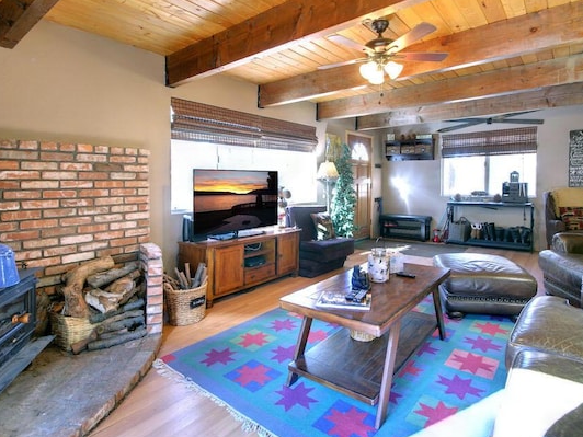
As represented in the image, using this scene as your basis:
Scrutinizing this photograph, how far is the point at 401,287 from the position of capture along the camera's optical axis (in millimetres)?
2259

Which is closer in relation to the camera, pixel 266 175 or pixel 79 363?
pixel 79 363

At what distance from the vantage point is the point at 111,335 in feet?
8.34

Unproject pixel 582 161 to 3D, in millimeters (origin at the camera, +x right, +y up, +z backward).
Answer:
(4707, 920, -5361)

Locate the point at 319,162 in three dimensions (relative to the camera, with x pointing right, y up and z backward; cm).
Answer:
(47, 92, -571)

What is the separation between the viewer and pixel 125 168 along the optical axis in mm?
3009

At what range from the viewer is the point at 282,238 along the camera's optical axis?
4.22 metres

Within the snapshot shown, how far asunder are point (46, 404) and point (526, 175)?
23.3 feet

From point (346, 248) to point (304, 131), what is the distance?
1.89 meters

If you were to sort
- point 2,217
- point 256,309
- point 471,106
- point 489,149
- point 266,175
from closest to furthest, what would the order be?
1. point 2,217
2. point 256,309
3. point 266,175
4. point 471,106
5. point 489,149

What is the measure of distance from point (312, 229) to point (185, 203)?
1750 mm

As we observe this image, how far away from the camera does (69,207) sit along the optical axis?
108 inches

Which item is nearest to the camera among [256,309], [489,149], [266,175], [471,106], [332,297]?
[332,297]

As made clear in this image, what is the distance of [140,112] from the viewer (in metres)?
3.36

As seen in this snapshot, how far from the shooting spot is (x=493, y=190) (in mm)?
6408

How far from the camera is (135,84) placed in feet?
10.8

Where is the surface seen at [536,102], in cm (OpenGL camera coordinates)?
(345, 163, -469)

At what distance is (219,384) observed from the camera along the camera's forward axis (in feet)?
6.98

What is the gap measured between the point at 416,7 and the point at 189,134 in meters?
2.48

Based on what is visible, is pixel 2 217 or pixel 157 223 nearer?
pixel 2 217

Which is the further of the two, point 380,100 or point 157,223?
point 380,100

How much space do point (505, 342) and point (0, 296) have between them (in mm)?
3209

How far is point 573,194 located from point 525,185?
79 centimetres
